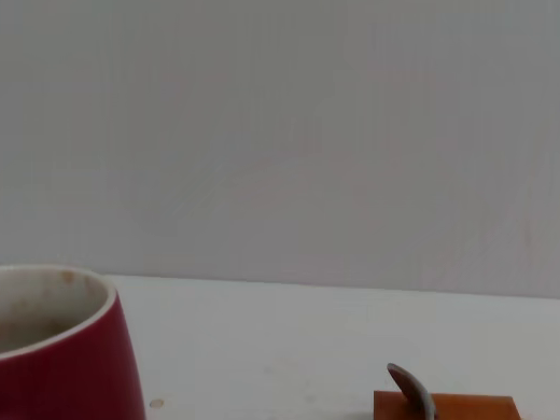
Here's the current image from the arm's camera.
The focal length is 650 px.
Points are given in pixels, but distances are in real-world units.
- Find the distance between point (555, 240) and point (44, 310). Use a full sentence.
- The actual distance between point (555, 240) and point (44, 310) is close to 318 mm.
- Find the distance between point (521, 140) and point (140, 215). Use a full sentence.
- The actual distance between point (521, 140) and point (140, 215) is close to 259 mm.
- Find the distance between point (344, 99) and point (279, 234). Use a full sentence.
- The actual distance between point (344, 99) and point (279, 234) is close to 103 mm.
